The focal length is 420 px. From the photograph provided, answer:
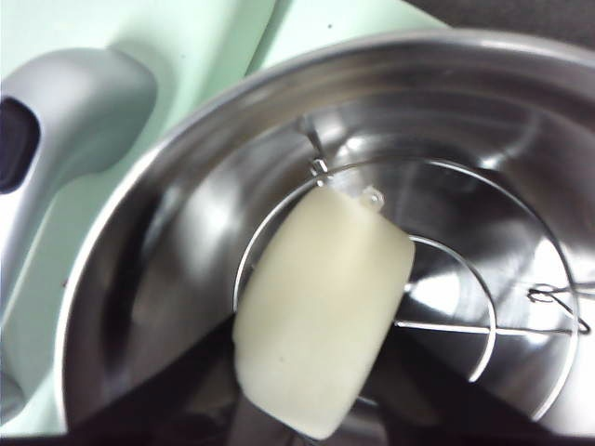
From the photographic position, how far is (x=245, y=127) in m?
0.101

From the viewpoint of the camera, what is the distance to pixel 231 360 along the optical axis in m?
0.098

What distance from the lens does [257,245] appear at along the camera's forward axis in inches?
5.64

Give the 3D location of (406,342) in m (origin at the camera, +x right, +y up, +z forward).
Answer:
(0.024, -0.028, 0.097)

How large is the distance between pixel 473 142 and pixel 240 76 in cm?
7.8

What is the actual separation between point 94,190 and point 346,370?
96mm

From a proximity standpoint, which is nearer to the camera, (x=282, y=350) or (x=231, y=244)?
(x=282, y=350)

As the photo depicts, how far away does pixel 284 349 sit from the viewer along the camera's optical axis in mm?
92

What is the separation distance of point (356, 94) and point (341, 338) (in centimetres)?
5.9

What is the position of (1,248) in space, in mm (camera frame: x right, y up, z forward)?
(-80, -7, 111)

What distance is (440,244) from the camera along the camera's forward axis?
0.148 metres

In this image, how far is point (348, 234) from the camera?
9.6 centimetres

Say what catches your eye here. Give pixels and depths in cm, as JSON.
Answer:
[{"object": "small steamer", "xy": [178, 242], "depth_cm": 11.8}, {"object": "plain smooth bun", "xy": [321, 317], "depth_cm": 9.1}]

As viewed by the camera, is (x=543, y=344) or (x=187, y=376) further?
(x=543, y=344)

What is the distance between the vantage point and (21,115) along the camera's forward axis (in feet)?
0.329

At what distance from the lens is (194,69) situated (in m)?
0.131

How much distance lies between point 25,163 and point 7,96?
16 mm

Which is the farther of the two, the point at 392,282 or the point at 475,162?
the point at 475,162
